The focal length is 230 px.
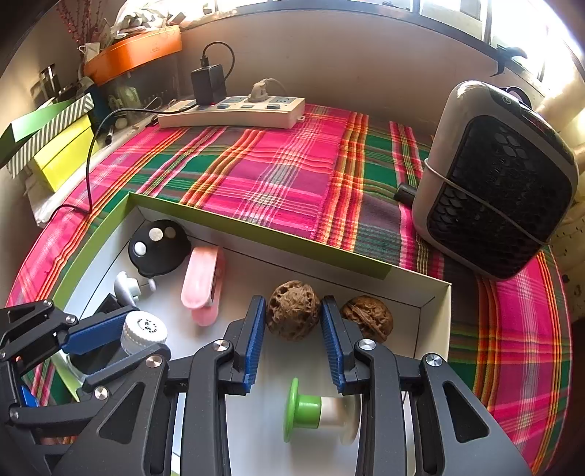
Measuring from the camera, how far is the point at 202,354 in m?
0.071

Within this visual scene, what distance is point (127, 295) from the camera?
4.43 inches

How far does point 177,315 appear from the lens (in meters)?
0.125

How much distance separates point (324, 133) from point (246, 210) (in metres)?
0.165

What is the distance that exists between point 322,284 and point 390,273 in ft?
0.141

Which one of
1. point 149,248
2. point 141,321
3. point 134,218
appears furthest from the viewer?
point 134,218

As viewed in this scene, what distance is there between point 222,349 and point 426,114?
44.4 cm

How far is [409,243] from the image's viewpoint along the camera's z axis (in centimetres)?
15.6

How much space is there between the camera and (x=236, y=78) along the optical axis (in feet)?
1.261

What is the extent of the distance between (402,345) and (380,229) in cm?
9.0

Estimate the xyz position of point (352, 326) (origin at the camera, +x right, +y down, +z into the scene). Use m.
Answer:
(0.027, 0.035, 0.091)

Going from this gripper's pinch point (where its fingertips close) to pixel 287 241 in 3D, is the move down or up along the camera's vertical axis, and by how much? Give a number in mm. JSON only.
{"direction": "up", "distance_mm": 39}

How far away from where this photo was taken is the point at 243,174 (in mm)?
207

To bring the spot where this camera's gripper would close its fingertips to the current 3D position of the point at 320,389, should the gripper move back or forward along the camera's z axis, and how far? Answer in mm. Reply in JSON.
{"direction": "back", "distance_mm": 28}

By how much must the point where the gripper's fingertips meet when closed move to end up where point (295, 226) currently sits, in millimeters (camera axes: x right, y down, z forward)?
(3, -51, 39)

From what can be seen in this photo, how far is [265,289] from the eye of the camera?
0.136m

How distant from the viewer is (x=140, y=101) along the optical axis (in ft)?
1.137

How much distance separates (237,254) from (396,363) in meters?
0.117

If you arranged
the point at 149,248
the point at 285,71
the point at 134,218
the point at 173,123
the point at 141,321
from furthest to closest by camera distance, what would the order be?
the point at 285,71 > the point at 173,123 > the point at 134,218 > the point at 149,248 > the point at 141,321

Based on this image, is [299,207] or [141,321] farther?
[299,207]

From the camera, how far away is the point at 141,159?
249mm

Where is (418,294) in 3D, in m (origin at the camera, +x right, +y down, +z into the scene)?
(0.073, 0.028, 0.113)

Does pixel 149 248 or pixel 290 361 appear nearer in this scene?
pixel 290 361

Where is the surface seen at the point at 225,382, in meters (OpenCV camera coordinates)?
(-0.022, 0.046, 0.064)

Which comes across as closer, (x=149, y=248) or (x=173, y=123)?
(x=149, y=248)

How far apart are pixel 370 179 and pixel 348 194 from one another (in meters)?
0.037

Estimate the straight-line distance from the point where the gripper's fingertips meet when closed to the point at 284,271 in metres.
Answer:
0.024
